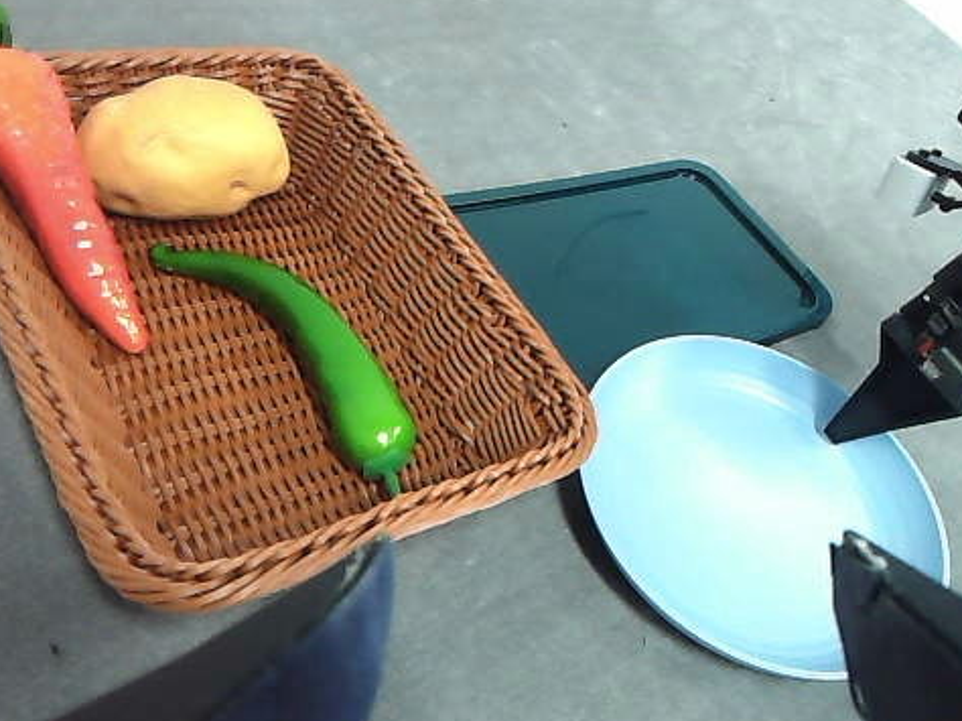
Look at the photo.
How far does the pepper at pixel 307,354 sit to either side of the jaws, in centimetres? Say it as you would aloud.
Left thirteen centimetres

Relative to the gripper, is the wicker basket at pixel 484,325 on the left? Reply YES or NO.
YES

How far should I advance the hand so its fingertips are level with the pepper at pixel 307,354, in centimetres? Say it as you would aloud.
Twenty-six centimetres

